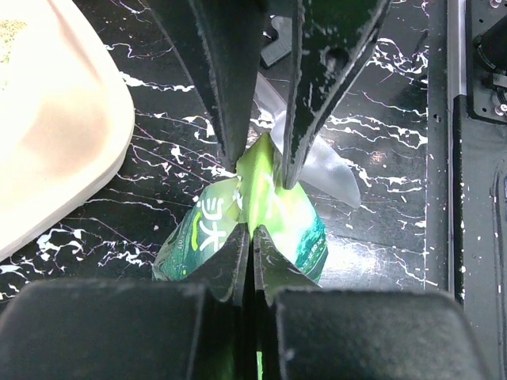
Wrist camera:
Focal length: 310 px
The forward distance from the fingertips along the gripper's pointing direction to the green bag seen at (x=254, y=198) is 8 mm.
